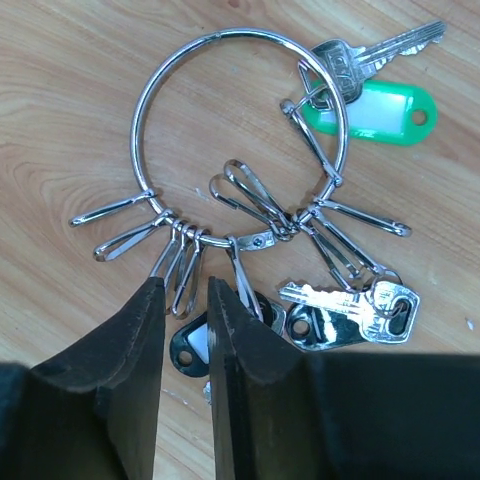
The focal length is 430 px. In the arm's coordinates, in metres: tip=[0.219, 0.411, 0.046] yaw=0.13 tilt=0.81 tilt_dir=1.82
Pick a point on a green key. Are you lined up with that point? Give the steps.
Green key: at (391, 112)
Going straight down, the gripper lands at: (182, 275)
Error right in the picture ≈ 0.080 m
Error up in the picture ≈ 0.063 m
Picture right, in the arm's axes = (cos(yaw), sin(yaw)) = (cos(0.13), sin(0.13)) = (0.992, 0.130)
Picture up, in the arm's axes = (-sin(yaw), cos(yaw)) = (-0.130, 0.992)
Move = error right * picture right + error up * picture up = 0.080 * (0.992, 0.130) + 0.063 * (-0.130, 0.992) = (0.071, 0.073) m
Goal = tip + move = (0.219, 0.411) + (0.071, 0.073) = (0.290, 0.484) m
Distance to move = sqrt(0.071^2 + 0.073^2) = 0.102 m
Lined up (within 0.02 m)? 0.102 >= 0.02, so no
